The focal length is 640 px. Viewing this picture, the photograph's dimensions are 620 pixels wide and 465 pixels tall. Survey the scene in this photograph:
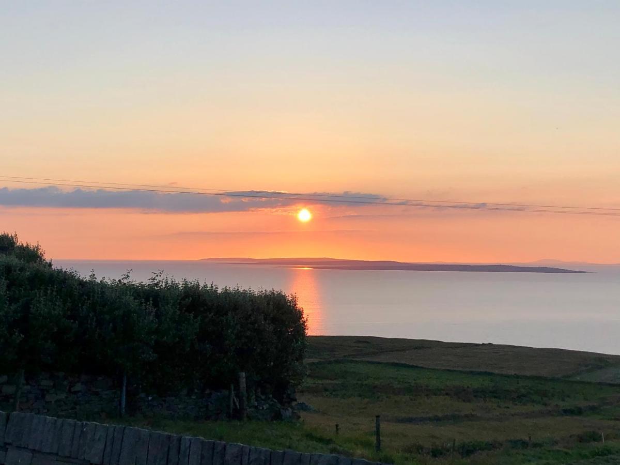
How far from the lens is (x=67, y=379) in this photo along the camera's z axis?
2036 centimetres

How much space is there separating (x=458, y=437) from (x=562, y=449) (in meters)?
4.35

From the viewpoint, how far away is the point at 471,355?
2879 inches

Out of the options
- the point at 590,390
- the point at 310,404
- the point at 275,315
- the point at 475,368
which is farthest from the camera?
the point at 475,368

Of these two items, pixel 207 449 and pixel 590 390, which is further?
pixel 590 390

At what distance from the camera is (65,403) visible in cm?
2019

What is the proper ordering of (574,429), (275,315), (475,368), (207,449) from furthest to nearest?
1. (475,368)
2. (574,429)
3. (275,315)
4. (207,449)

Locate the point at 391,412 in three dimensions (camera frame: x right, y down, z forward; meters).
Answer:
(4.47, 9.84, 35.19)

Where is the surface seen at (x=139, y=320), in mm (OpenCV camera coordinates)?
(-5409, 2774, 20406)

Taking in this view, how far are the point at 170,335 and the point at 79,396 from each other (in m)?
3.40

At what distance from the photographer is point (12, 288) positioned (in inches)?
797

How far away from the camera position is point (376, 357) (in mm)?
68250

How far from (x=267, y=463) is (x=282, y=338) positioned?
56.1ft

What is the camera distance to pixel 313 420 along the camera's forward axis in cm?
2839

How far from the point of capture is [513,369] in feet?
201

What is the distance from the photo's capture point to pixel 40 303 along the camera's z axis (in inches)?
771

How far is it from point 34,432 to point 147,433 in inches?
67.0

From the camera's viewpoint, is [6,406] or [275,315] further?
[275,315]

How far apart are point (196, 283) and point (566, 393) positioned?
103ft

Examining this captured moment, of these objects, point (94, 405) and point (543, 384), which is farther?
point (543, 384)

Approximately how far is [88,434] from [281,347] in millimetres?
16357

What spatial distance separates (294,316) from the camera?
24984mm

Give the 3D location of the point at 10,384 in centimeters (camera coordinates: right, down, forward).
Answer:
(-898, 456, 1931)
